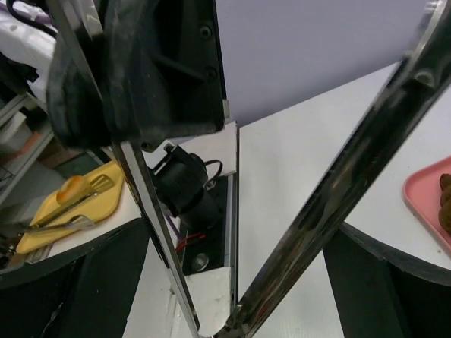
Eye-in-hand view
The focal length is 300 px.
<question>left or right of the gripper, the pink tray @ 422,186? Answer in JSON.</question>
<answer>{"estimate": "right"}</answer>
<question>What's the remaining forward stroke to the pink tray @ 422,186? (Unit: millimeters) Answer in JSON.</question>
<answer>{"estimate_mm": 158}</answer>
